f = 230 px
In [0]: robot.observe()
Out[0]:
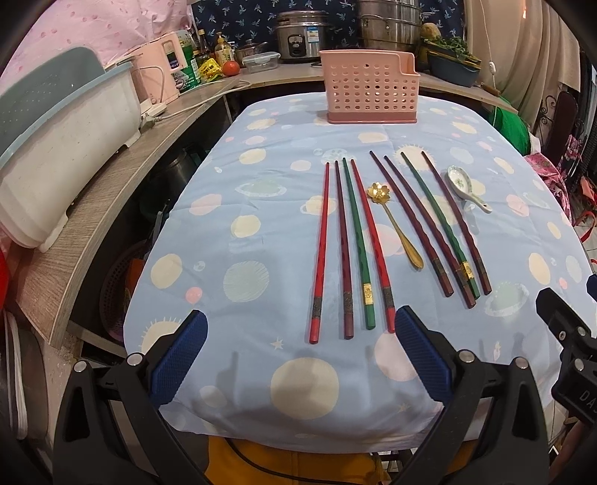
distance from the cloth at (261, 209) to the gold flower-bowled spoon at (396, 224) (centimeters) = 16
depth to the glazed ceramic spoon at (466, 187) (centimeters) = 25
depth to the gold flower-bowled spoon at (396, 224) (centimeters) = 23
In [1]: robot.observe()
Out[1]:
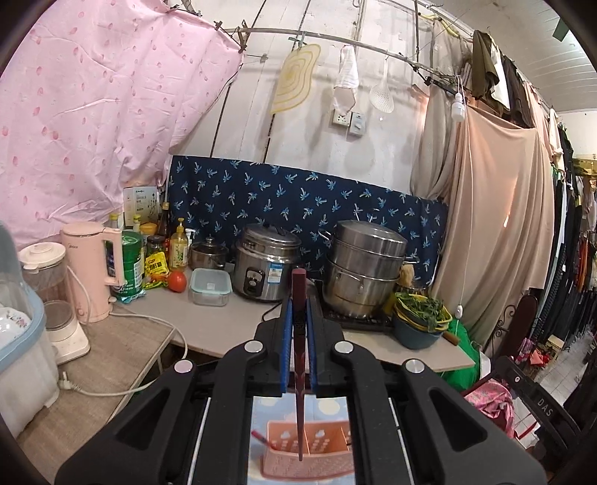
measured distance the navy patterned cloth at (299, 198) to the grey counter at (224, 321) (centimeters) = 63
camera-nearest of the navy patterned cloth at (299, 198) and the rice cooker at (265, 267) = rice cooker
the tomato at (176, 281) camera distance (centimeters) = 74
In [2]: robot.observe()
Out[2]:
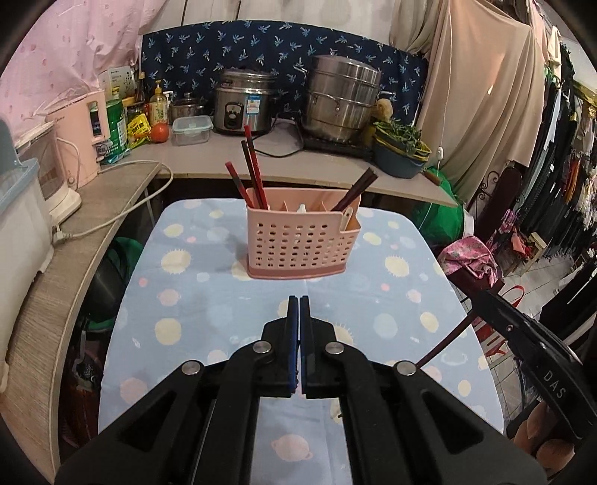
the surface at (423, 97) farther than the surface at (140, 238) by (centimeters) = 23
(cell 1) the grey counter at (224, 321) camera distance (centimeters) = 67
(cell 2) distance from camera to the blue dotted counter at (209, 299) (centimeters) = 35
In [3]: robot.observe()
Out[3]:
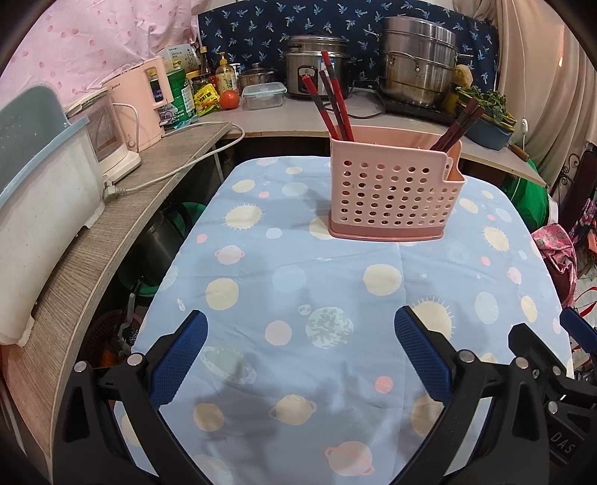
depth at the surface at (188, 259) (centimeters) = 32
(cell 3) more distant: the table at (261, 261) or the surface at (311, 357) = table at (261, 261)
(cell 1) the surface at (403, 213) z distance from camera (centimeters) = 108
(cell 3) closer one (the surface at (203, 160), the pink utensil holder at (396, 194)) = pink utensil holder at (396, 194)
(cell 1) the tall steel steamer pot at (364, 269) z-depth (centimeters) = 73
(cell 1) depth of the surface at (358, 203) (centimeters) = 105
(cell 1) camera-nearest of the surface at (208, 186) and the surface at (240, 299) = surface at (240, 299)
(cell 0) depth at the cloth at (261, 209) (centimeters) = 27
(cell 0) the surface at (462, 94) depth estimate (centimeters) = 51
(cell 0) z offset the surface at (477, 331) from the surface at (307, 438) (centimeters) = 2
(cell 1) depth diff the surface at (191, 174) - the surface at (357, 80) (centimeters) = 21
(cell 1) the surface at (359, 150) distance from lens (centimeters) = 112
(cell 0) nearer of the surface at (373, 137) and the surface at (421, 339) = surface at (421, 339)
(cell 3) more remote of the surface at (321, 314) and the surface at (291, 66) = surface at (291, 66)
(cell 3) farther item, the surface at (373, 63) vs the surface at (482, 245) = surface at (373, 63)
